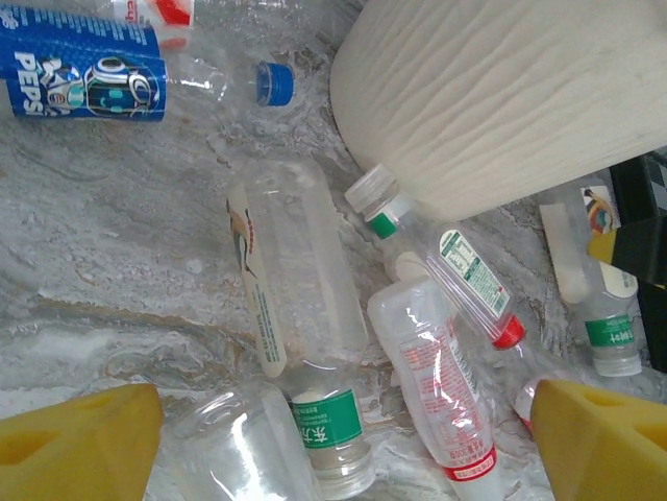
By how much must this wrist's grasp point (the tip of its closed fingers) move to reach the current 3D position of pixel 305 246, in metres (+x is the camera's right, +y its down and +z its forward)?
(-0.021, -0.038, 0.156)

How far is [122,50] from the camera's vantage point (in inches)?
8.90

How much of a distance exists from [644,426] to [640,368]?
1.448 ft

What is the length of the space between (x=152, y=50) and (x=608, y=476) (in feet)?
0.900

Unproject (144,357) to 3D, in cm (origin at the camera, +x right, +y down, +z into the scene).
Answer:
(-11.5, 6.3, 24.1)

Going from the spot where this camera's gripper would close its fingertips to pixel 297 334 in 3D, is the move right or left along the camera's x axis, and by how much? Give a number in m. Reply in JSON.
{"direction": "left", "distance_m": 0.025}

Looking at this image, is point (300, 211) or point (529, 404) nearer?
point (300, 211)

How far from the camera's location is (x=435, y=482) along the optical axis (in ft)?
1.032

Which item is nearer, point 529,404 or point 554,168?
point 554,168

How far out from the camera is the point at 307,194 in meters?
0.261

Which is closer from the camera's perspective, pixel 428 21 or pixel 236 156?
pixel 428 21

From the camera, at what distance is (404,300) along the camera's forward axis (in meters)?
0.276

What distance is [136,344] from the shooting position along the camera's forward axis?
9.49 inches

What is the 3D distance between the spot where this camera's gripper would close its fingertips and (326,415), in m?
0.158

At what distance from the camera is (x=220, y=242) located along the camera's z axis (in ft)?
0.932

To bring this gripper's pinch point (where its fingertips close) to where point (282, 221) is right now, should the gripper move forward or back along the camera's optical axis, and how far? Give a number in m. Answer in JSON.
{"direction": "forward", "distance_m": 0.153}

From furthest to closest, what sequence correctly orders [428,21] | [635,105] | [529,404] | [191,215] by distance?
[529,404]
[191,215]
[428,21]
[635,105]

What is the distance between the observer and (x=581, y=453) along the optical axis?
0.247ft

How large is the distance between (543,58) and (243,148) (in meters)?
0.208

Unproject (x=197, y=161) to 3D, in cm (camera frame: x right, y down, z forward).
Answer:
(-10.1, -6.4, 29.2)

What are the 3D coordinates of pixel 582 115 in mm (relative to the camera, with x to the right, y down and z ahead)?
(137, -76, 228)

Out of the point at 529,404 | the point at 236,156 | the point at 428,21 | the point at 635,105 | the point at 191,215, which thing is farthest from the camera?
the point at 529,404

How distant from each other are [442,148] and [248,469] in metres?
0.236

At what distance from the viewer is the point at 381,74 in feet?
0.977

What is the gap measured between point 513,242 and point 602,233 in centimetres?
8.6

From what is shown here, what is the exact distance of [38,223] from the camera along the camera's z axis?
233mm

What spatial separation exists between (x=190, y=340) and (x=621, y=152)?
298mm
